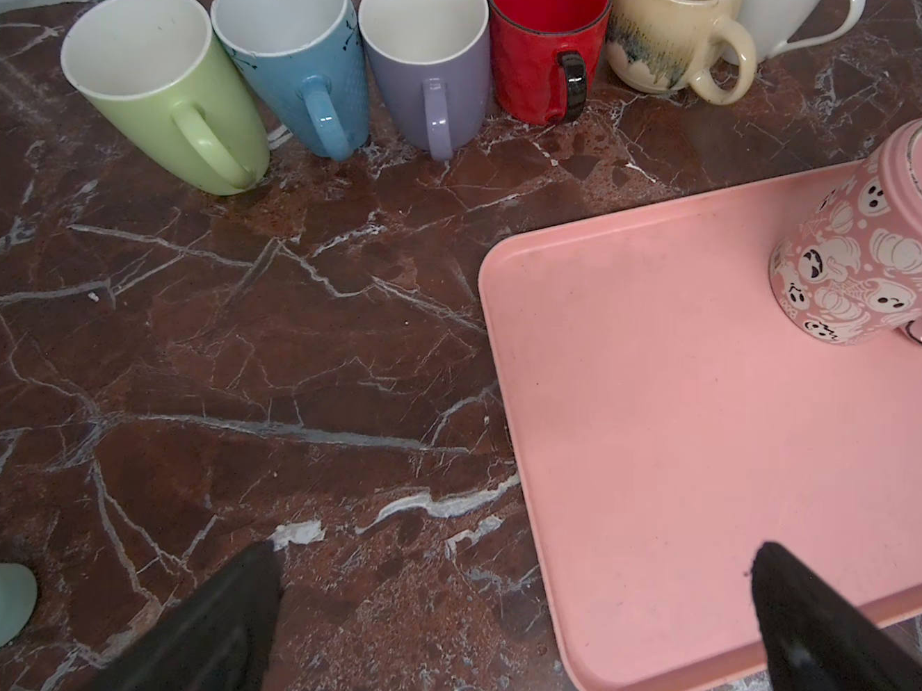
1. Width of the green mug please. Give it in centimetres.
~7.7 centimetres
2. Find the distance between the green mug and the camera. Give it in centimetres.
~30.5 centimetres
